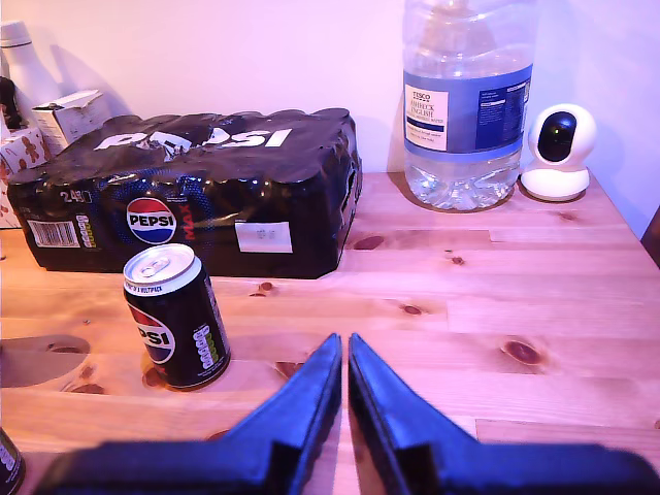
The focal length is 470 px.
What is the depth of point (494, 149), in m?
0.563
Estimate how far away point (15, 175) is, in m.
0.552
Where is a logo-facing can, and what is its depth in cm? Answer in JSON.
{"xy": [177, 315], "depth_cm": 36.0}
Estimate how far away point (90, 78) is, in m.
0.747
